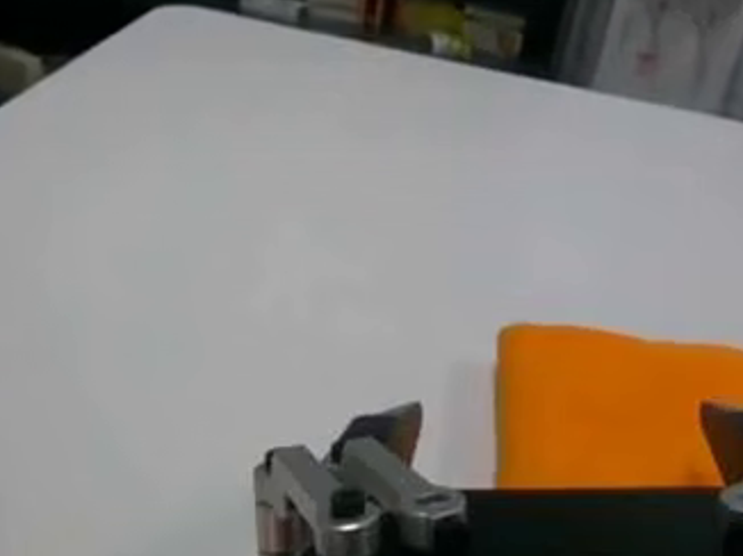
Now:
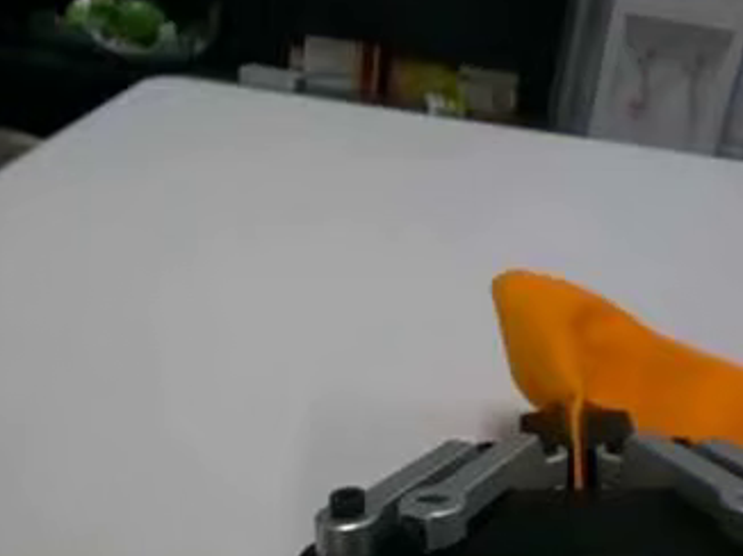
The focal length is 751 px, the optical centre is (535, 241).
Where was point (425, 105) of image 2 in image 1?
[429, 44]
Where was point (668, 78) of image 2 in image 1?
[678, 32]
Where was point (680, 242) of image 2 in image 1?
[696, 205]
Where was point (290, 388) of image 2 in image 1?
[318, 335]
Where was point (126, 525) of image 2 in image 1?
[164, 465]
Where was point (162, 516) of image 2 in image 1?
[199, 458]
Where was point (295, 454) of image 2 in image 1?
[325, 402]
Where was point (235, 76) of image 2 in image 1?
[236, 3]
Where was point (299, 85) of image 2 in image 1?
[301, 15]
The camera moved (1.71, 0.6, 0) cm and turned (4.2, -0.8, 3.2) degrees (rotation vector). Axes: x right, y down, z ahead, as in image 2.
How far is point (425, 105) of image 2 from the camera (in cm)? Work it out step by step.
In image 1: (429, 44)
Lens distortion: small
Without the rotation = (429, 44) rotated by (-4.2, 0.8, -3.2) degrees = (432, 108)
Disparity in x = 432 - 425 = 7 px, too small to triangulate
Depth ≈ 176.4 cm
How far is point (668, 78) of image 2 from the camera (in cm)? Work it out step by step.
In image 1: (678, 32)
Lens distortion: small
Without the rotation = (678, 32) rotated by (-4.2, 0.8, -3.2) degrees = (676, 82)
Disparity in x = 676 - 668 = 8 px, too small to triangulate
Depth ≈ 161.6 cm
